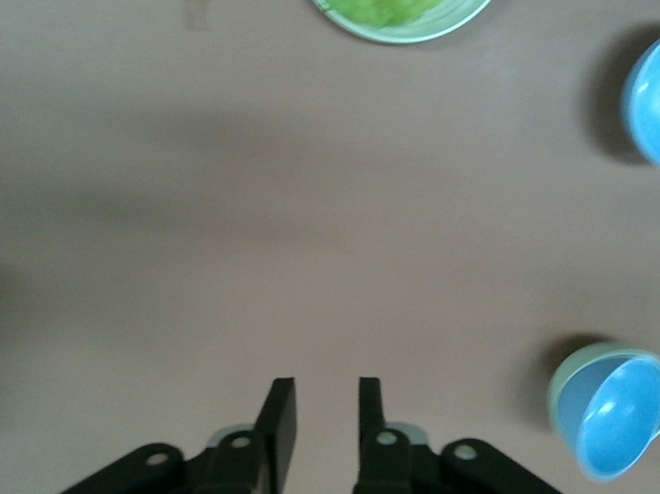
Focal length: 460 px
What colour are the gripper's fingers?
The gripper's fingers are black.
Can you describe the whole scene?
A black two-fingered gripper reaches in from the bottom edge over a plain greyish-beige surface. A pale green dish with something bright green in it is cut off at the top, and a blue item is cut off at the right edge. At the lower right, a blue cup or bowl sits tilted inside a pale green one.
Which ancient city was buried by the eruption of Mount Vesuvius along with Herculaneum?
Pompeii
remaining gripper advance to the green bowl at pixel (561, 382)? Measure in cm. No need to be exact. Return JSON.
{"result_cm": 31}
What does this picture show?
It shows a robot gripper above a plain surface with a few blue and pale green dishes around the edges.
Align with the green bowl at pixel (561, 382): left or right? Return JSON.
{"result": "right"}
